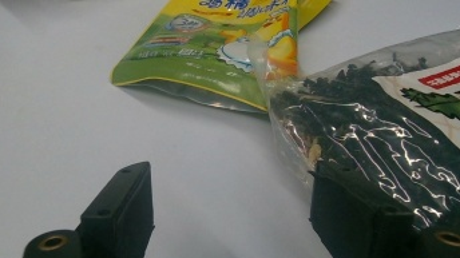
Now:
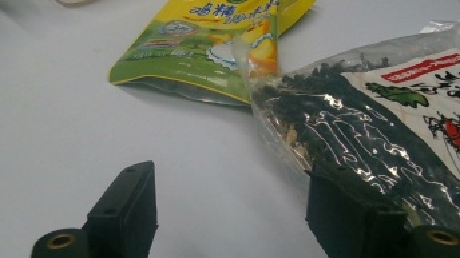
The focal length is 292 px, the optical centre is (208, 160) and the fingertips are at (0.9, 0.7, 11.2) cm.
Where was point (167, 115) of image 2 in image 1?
[174, 122]
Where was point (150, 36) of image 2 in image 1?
[156, 32]
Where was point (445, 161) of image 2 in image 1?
out of view
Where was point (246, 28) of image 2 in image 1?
[262, 23]
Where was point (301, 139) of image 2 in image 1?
[326, 156]
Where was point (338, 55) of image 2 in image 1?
[368, 55]
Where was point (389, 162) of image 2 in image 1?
[434, 189]
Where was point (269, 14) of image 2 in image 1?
[288, 6]
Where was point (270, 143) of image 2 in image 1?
[289, 157]
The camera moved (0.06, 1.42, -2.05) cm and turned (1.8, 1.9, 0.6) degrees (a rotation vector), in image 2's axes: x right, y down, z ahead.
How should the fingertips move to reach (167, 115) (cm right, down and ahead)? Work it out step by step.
In image 1: (174, 122)
Lens distortion: small
Without the rotation = (174, 122) rotated by (-1.8, -1.9, -0.6) degrees = (164, 132)
Shift in y = 132 − 115 = 17 px
Pixels from centre = 132 − 160 = -28 px
Depth = (focal length × move down − pixels from centre × move ahead) ÷ shift = (292 × 1.42 − (-28) × (-2.05)) ÷ 17 = (414.64 − 57.4) ÷ 17 = 357.24 ÷ 17 = 21.0 cm
Right of the camera = (x − centre x) × depth ÷ focal length = (167 − 208) × 21.0 ÷ 292 = -2.9 cm
Down from the camera = (y − centre y) × depth ÷ focal length = (115 − 160) × 21.0 ÷ 292 = -3.2 cm
Offset = (right, down, depth) − fingertips = (-2.9, -3.2, 21.0) − (0.9, 0.7, 11.2) = (-3.8, -3.9, 9.8) cm
Would closing now pinch that exact spot? no
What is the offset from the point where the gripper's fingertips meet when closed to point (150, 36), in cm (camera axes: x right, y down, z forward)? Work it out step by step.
In image 1: (156, 32)
Lens distortion: small
Without the rotation = (156, 32) rotated by (-1.8, -1.9, -0.6) degrees = (145, 43)
Shift in y = 43 − 36 = 7 px, too small to triangulate
Depth ≈ 25.6 cm
Right of the camera = (x − centre x) × depth ÷ focal length = (150 − 208) × 25.6 ÷ 292 = -5.1 cm
Down from the camera = (y − centre y) × depth ÷ focal length = (36 − 160) × 25.6 ÷ 292 = -10.9 cm
Offset = (right, down, depth) − fingertips = (-5.1, -10.9, 25.6) − (0.9, 0.7, 11.2) = (-6.0, -11.6, 14.4) cm
Would closing now pinch that exact spot? no
